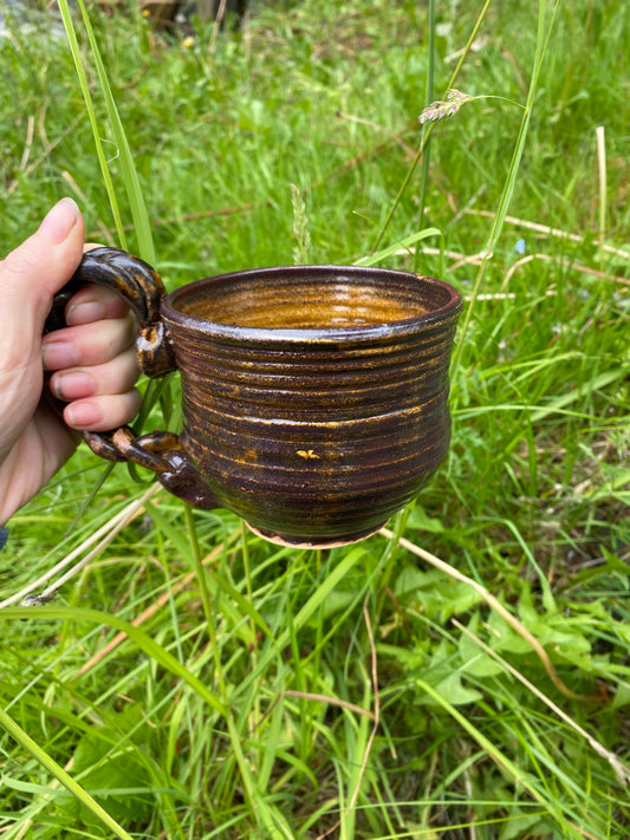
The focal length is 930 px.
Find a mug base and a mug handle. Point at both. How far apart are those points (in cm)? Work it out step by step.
Mug base: pixel (315, 542), depth ≈ 38.3 cm
Mug handle: pixel (150, 365), depth ≈ 37.0 cm
Offset across the image ≈ 9.7 cm
Depth offset = 38.3 - 37.0 = 1.3 cm
Straight-line distance = √(offset across the image² + depth offset²) = √(9.7² + 1.3²) = 9.8 cm
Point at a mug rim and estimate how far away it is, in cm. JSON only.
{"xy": [312, 332], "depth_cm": 31.8}
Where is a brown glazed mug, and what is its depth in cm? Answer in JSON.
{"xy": [292, 390], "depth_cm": 32.7}
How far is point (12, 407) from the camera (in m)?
0.392
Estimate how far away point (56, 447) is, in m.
0.461
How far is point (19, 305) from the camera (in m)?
0.379
